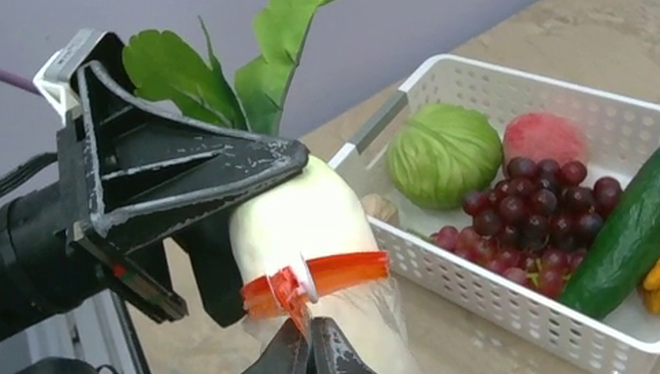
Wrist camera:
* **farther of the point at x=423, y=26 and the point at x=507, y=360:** The point at x=423, y=26.
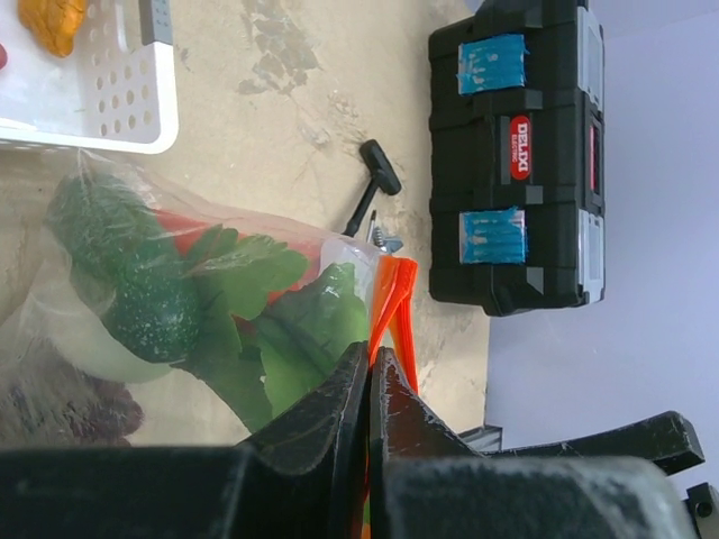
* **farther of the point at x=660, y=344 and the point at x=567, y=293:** The point at x=660, y=344.
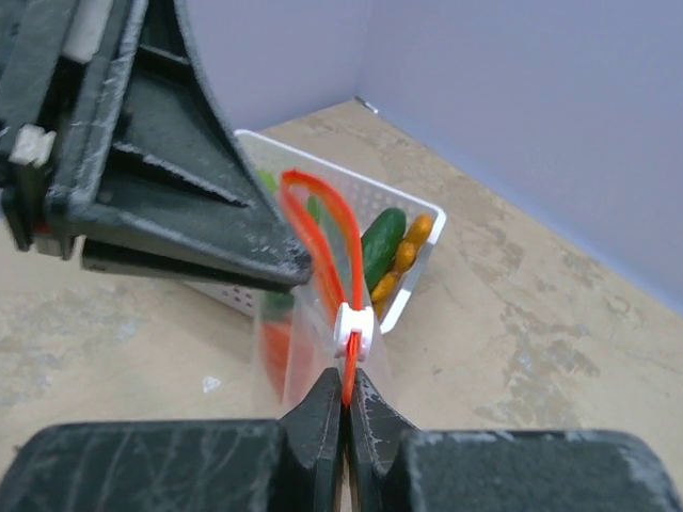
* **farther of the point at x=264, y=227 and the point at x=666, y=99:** The point at x=666, y=99.
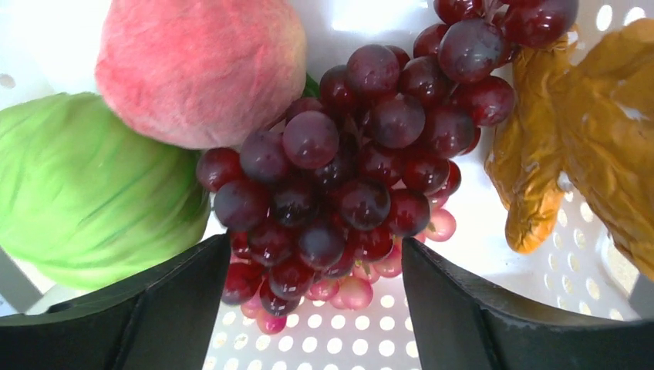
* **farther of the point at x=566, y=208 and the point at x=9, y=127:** The point at x=566, y=208.
